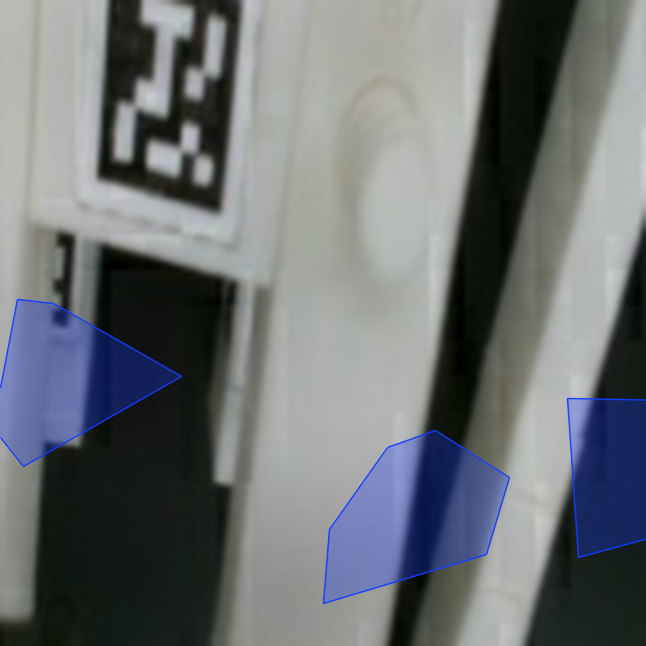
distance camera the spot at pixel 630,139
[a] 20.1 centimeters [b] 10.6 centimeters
a
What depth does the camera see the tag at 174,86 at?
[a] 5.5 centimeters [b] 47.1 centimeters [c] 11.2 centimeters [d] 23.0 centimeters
c
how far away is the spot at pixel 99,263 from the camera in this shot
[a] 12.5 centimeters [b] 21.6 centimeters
b
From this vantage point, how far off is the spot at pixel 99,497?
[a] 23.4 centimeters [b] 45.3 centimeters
a
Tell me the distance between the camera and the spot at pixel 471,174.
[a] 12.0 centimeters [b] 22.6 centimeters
b
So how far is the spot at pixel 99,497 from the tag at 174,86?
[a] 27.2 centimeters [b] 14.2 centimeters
b
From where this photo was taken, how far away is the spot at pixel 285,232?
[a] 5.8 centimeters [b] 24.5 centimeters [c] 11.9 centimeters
c
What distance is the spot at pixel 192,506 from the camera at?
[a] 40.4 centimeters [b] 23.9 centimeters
b
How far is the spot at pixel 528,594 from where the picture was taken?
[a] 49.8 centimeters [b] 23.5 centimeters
b
